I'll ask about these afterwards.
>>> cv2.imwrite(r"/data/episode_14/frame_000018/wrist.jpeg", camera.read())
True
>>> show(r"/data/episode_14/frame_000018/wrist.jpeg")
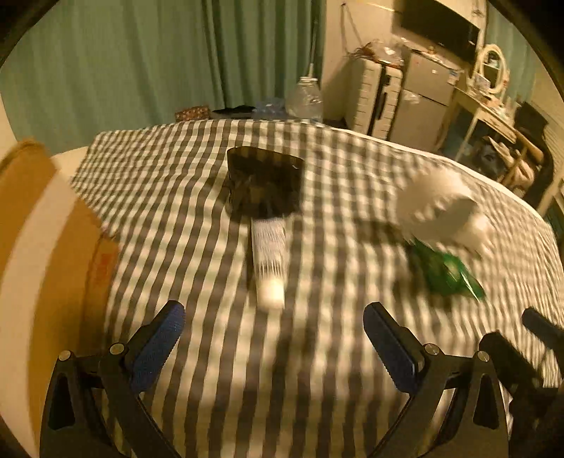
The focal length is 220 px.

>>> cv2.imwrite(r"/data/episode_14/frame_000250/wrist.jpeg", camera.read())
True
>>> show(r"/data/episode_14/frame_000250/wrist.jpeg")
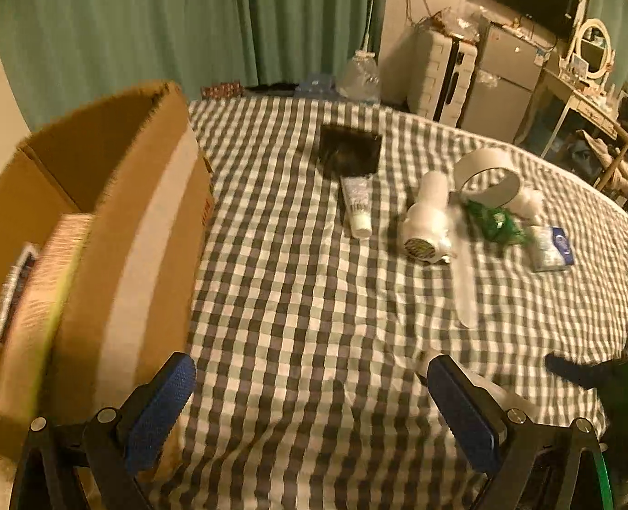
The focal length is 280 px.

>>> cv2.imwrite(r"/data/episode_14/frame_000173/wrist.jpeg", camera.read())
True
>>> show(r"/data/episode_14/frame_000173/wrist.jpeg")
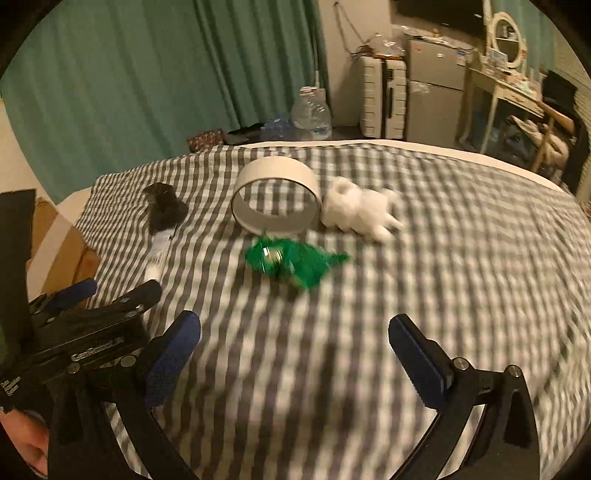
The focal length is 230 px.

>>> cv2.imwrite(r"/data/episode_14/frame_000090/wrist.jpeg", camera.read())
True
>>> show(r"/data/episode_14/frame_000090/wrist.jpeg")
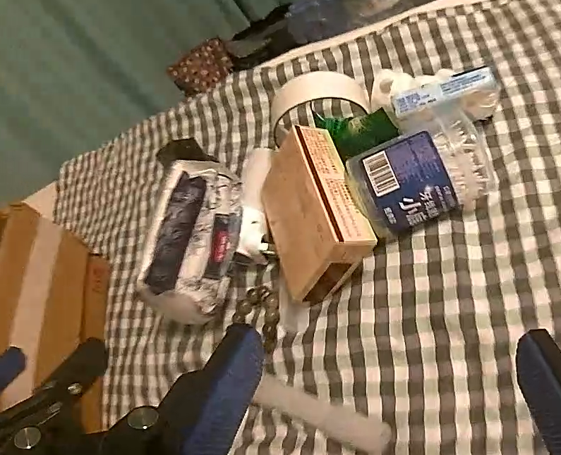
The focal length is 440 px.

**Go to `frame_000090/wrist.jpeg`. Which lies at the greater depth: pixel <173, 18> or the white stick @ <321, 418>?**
pixel <173, 18>

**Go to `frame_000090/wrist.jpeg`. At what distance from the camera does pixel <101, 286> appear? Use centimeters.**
about 47.1 centimetres

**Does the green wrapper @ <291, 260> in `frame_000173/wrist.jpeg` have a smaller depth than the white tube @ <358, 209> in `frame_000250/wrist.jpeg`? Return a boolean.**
true

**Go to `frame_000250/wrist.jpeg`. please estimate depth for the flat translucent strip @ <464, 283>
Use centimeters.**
about 24.4 centimetres

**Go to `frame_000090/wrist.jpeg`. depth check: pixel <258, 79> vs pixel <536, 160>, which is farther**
pixel <258, 79>

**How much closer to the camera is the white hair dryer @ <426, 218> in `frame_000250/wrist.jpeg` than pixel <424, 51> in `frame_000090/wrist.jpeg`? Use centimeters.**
12.2 centimetres

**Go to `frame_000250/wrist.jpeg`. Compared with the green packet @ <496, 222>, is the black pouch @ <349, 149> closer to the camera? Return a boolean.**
false

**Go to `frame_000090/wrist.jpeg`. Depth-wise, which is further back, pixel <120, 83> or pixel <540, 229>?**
pixel <120, 83>

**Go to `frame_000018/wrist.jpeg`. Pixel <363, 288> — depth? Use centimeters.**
about 16.0 centimetres

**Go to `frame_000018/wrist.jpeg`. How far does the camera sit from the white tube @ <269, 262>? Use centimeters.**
about 16.0 centimetres

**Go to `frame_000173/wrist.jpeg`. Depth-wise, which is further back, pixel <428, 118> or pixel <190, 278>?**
pixel <428, 118>

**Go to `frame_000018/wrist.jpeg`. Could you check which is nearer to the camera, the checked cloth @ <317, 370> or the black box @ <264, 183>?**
the checked cloth

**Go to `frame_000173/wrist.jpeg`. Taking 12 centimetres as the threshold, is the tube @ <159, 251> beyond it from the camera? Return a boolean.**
true

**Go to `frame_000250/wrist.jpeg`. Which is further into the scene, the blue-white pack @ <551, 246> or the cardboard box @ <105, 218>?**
the blue-white pack

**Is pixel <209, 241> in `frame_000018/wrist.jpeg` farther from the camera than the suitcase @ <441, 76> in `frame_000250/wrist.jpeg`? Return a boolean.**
false

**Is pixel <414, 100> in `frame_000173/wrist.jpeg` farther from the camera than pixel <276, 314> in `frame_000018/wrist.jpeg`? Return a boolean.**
true

